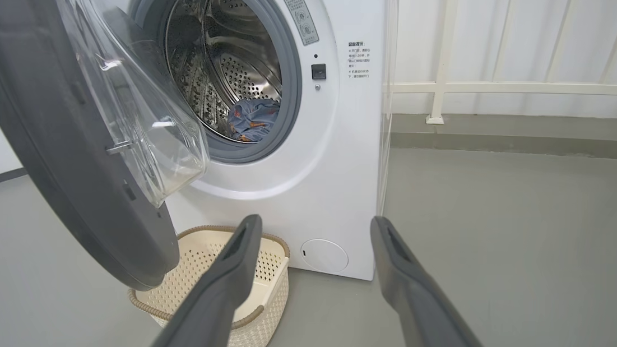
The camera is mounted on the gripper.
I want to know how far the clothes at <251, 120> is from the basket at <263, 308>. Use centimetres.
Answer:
That's roughly 39.3 cm.
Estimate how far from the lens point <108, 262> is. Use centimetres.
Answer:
About 21.6 cm from the camera.
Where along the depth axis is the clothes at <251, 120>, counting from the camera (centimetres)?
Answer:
Estimated at 62.8 cm.
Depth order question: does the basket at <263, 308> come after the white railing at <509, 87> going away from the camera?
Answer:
no
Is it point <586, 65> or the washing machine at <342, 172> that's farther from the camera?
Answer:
Point <586, 65> lies farther out.
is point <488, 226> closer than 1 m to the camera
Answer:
yes
